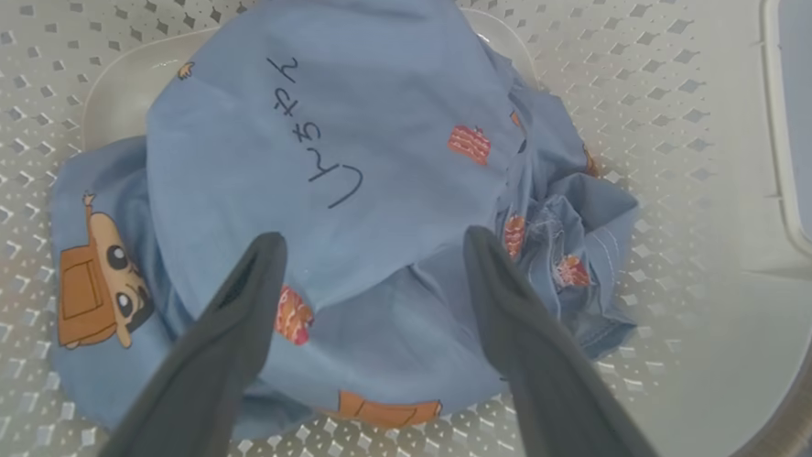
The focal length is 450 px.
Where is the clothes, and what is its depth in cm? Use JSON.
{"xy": [352, 210], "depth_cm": 13.5}
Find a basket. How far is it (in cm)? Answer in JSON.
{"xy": [32, 8], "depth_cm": 13.7}
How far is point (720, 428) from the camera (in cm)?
14.1
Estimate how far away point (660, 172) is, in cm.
20.0
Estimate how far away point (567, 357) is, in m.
0.069
